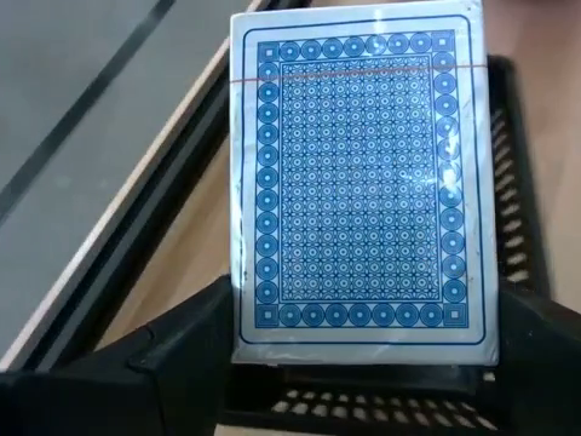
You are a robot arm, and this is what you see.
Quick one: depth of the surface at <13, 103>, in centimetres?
138.7 cm from the camera.

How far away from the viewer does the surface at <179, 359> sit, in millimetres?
Somewhere near 70 mm.

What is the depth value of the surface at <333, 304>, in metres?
Its depth is about 0.089 m.

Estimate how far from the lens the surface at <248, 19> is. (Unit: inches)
The surface at <248, 19> sits about 4.0 in away.

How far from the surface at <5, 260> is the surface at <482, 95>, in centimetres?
They're about 139.7 cm apart.

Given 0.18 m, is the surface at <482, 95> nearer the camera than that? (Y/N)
Y

